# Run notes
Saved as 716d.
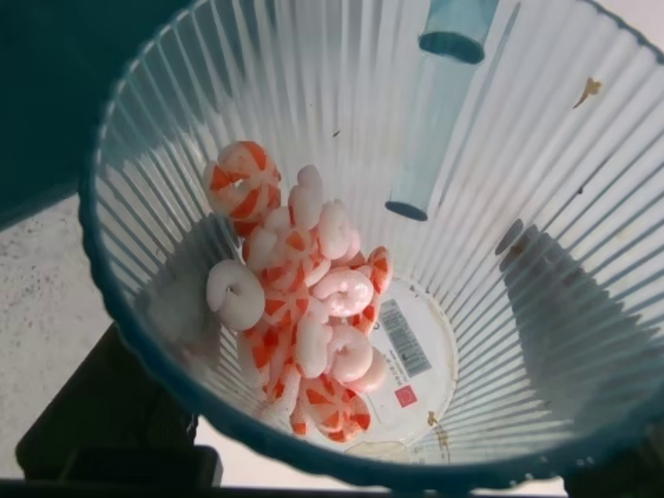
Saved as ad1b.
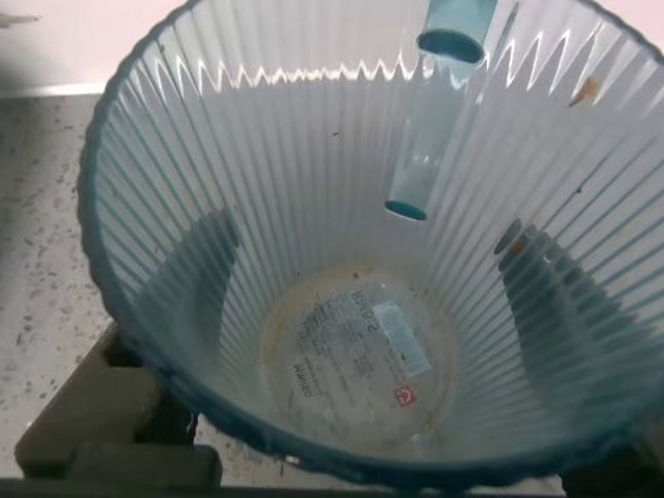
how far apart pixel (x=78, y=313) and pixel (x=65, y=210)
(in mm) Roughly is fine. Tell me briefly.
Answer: Looks like 50 mm.
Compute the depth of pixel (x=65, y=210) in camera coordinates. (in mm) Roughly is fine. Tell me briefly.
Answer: Maybe 195 mm.
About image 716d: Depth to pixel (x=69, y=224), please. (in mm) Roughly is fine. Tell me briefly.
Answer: It's roughly 254 mm from the lens.
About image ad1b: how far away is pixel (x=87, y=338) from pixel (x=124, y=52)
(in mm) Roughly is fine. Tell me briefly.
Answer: They're about 140 mm apart.
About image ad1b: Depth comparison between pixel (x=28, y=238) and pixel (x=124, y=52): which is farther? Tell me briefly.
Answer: Pixel (x=124, y=52) is more distant.
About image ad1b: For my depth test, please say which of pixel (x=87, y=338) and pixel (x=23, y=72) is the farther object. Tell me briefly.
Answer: Pixel (x=23, y=72) lies farther out.
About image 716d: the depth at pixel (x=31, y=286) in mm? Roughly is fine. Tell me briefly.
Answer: 250 mm or so.
